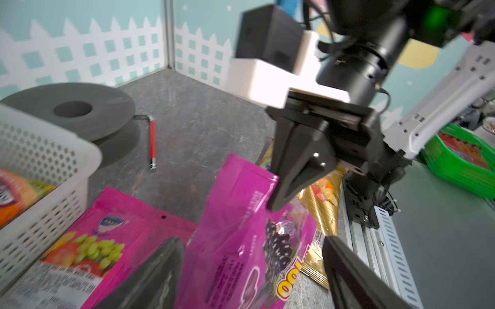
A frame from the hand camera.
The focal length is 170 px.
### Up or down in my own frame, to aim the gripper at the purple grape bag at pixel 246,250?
down

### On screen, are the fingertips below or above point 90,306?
above

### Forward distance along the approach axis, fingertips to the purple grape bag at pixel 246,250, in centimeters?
2.6 cm

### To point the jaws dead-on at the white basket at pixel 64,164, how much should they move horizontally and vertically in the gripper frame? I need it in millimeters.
279 mm left / 48 mm down

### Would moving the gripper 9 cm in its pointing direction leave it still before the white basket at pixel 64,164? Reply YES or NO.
YES

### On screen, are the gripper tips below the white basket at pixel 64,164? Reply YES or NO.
YES

